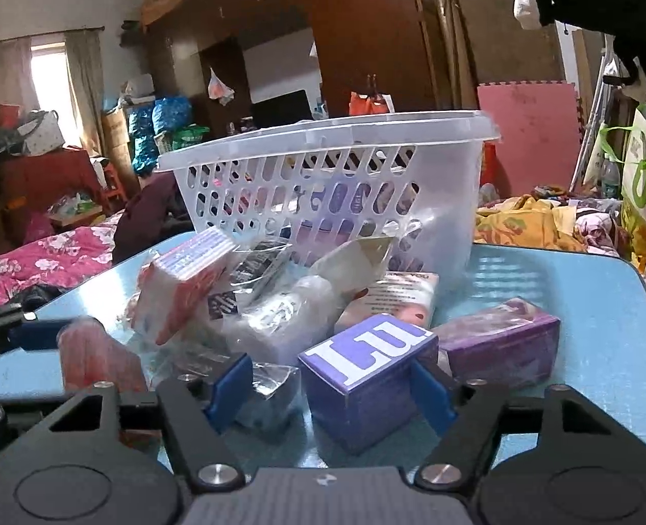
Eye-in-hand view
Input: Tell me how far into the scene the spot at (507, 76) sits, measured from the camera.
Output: about 2273 millimeters
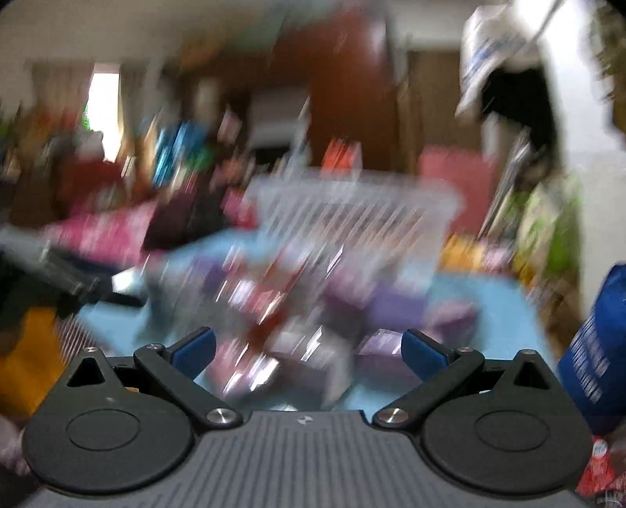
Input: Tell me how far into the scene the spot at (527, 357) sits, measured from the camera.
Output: about 70 millimeters
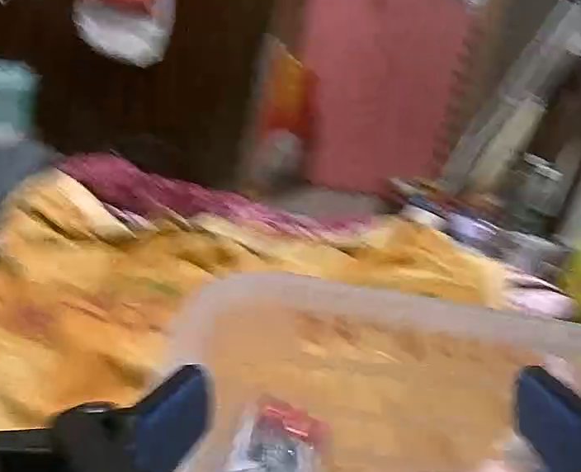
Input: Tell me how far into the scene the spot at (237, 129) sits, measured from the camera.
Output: about 2438 millimeters
